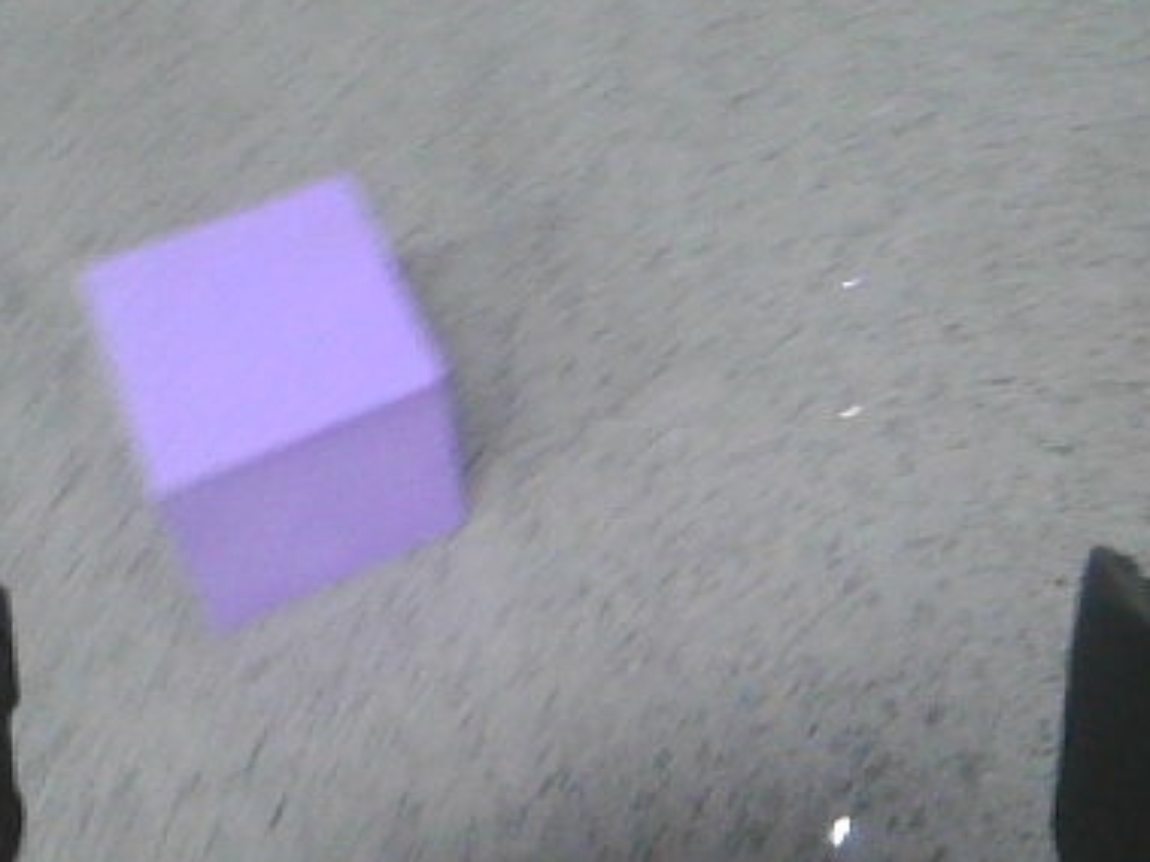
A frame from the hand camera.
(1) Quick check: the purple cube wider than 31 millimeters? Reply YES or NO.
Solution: YES.
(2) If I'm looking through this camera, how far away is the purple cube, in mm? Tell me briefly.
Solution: 308 millimeters or so.
